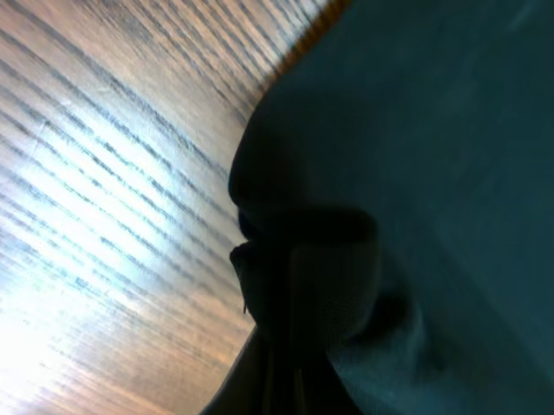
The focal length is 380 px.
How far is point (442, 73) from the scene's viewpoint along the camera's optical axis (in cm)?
10.5

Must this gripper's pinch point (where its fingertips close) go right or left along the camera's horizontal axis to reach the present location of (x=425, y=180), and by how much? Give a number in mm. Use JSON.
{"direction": "right", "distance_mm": 48}

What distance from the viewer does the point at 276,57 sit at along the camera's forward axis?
0.10 metres

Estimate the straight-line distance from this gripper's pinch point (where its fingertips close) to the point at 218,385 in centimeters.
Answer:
9.0

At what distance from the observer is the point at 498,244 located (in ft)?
0.46

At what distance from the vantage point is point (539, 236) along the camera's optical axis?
13.8 centimetres

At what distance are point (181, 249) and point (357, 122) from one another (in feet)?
0.23

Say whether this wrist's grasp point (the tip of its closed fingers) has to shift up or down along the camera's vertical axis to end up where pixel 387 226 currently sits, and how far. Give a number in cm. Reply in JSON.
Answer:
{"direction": "up", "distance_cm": 2.7}

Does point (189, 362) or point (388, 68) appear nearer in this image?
point (388, 68)

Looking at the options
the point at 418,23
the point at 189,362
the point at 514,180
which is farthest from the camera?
the point at 189,362

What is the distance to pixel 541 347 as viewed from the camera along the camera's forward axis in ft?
0.55

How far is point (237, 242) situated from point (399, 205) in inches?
2.25

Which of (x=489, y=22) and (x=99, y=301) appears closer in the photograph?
(x=489, y=22)

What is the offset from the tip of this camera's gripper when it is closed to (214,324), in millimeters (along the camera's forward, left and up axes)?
(53, 26, -12)

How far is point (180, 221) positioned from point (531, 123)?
0.382ft

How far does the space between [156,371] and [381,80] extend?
144 mm

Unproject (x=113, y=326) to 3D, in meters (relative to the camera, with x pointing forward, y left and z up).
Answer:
(0.146, 0.063, -0.046)

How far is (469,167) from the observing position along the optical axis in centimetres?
12.2

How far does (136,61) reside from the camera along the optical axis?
99mm

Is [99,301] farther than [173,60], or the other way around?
[99,301]

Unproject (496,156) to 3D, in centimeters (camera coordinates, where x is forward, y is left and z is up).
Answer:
(12.0, -7.2, 1.7)

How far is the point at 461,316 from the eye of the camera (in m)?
0.15

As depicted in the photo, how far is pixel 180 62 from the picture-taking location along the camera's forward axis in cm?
10.0

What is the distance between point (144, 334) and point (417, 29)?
0.14 metres

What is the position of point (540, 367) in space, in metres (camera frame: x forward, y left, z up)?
(0.175, -0.127, -0.077)

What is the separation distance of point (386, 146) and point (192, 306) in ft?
0.30

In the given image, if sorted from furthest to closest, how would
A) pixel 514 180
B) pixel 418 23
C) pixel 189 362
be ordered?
pixel 189 362
pixel 514 180
pixel 418 23
